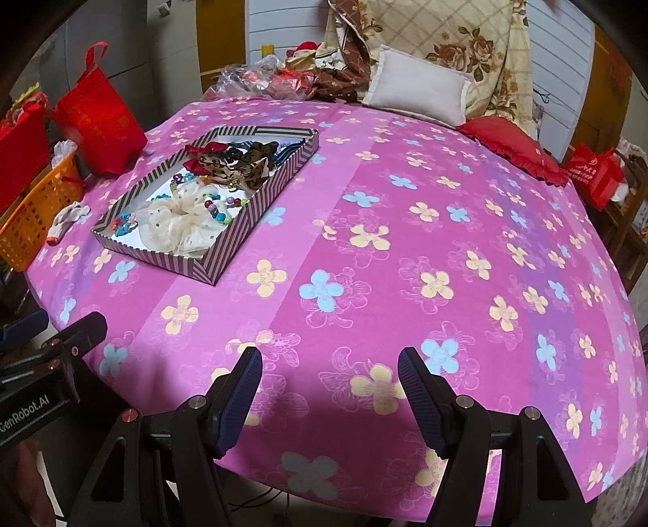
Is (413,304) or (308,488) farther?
(413,304)

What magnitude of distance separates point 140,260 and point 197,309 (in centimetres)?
11.9

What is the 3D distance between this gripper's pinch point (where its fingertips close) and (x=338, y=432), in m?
0.066

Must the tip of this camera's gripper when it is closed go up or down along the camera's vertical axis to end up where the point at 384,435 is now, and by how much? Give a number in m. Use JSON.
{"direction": "down", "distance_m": 0.066}

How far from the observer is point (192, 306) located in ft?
0.667

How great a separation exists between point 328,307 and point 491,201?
13.83 inches

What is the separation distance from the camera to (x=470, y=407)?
0.221 ft

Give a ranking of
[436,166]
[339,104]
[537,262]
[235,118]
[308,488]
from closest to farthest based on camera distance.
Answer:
[308,488] < [537,262] < [436,166] < [235,118] < [339,104]

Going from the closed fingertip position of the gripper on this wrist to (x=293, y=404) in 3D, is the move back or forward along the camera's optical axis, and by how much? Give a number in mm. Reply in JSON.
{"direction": "forward", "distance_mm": 33}

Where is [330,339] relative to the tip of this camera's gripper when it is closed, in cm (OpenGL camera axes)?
(0.2, -0.4, -6.4)

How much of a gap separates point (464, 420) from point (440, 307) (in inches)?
6.48

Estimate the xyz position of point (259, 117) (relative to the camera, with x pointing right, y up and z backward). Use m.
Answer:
(-0.178, 0.454, -0.538)

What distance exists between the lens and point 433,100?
0.683m

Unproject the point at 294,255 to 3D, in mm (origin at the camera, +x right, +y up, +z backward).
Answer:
(-31, 32, -242)

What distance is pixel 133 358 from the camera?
168 mm

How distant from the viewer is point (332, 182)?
327mm

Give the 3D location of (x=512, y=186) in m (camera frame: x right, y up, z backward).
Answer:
(0.407, 0.221, -0.401)

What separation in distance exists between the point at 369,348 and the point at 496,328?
5.25 inches

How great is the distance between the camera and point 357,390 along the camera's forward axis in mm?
169

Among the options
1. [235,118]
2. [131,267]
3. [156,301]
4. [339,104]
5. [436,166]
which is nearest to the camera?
[156,301]

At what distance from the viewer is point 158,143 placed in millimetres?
471

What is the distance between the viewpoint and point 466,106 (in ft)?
2.366

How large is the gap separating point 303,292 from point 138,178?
0.433 meters

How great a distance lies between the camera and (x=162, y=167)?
312 millimetres

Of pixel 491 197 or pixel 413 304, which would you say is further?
pixel 491 197

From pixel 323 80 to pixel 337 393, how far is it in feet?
3.470

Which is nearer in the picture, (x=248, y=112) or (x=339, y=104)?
(x=248, y=112)
